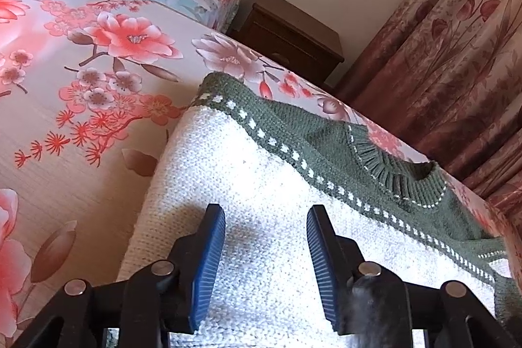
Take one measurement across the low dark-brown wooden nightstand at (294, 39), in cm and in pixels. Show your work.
True span: about 45.4 cm
Opposite edges: (249, 13), (337, 64)
Apparent span = sqrt((337 - 249)^2 + (64 - 13)^2) = 102 px
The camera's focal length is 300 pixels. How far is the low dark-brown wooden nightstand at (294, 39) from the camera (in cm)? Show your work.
Distance from the camera = focal length * true span / apparent span = 300 * 45.4 / 102 = 133.5 cm
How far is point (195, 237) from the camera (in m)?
0.093
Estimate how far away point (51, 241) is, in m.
0.098
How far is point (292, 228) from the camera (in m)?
0.146
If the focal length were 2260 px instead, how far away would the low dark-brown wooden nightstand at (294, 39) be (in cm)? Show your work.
Distance from the camera = focal length * true span / apparent span = 2260 * 45.4 / 102 = 1005.9 cm
